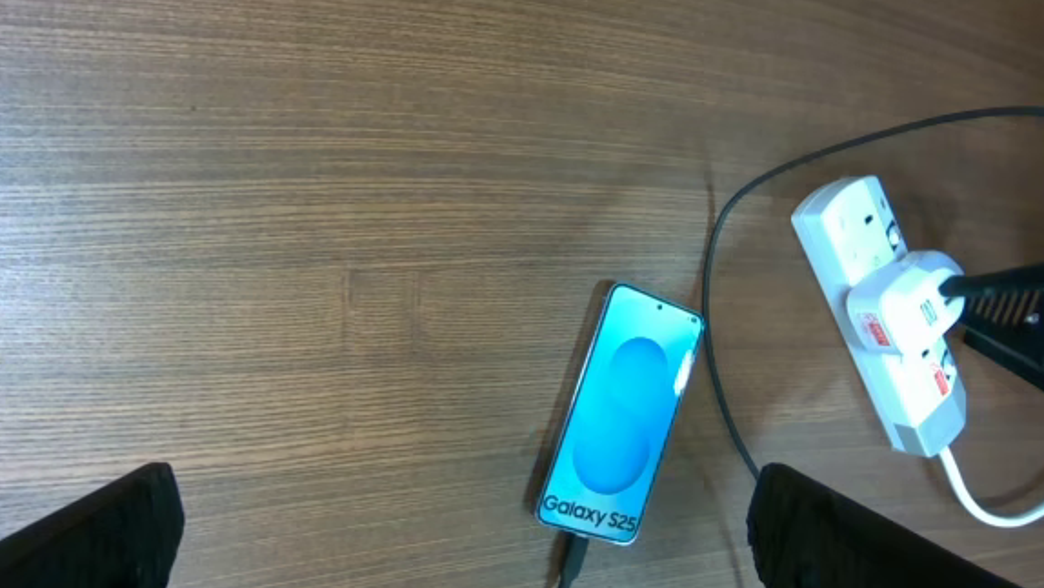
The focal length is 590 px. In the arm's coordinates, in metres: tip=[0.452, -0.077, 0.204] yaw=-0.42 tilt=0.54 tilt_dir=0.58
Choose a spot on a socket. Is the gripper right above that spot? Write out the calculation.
Socket: pixel (844, 223)
Spot straight below the gripper: (339, 345)
Error right in the picture: about 0.314 m
Error up in the picture: about 0.075 m
Picture right, in the arm's axes = (cos(yaw), sin(yaw)) = (cos(-0.42), sin(-0.42)) = (0.913, -0.408)
Picture up, in the arm's axes = (-sin(yaw), cos(yaw)) = (0.408, 0.913)
Move = error right * picture right + error up * picture up = 0.314 * (0.913, -0.408) + 0.075 * (0.408, 0.913) = (0.317, -0.060) m
Goal = tip + move = (0.452, -0.077) + (0.317, -0.060) = (0.769, -0.137) m
Length of the move = sqrt(0.317^2 + (-0.060)^2) = 0.323 m
Lined up (within 0.02 m)? 0.323 >= 0.02, so no
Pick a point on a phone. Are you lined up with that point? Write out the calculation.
Phone: pixel (642, 350)
Spot straight below the gripper: (339, 345)
Error right in the picture: about 0.176 m
Error up in the picture: about -0.006 m
Picture right, in the arm's axes = (cos(yaw), sin(yaw)) = (cos(-0.42), sin(-0.42)) = (0.913, -0.408)
Picture up, in the arm's axes = (-sin(yaw), cos(yaw)) = (0.408, 0.913)
Move = error right * picture right + error up * picture up = 0.176 * (0.913, -0.408) + (-0.006) * (0.408, 0.913) = (0.158, -0.077) m
Goal = tip + move = (0.452, -0.077) + (0.158, -0.077) = (0.610, -0.154) m
Length of the move = sqrt(0.158^2 + (-0.077)^2) = 0.176 m
Lined up (within 0.02 m)? 0.176 >= 0.02, so no
